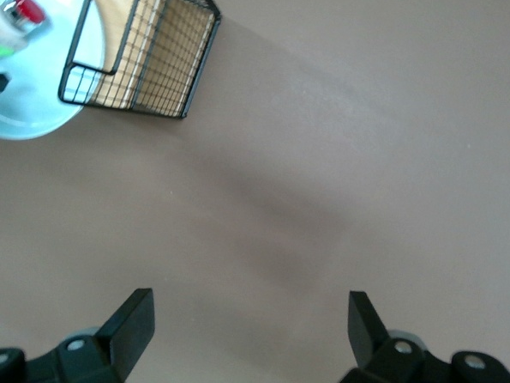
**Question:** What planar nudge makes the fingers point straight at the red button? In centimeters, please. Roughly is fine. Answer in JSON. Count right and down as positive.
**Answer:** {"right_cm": -23, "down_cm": -21}

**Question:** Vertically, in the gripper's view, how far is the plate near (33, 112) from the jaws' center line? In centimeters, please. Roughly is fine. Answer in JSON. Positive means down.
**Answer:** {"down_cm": -11}

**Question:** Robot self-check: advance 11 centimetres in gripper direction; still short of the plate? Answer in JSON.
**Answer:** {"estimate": true}

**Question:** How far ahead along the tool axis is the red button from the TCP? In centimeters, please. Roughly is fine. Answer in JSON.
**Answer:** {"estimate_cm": 18}

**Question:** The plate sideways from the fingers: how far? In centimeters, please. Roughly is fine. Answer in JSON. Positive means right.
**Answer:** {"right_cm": -23}

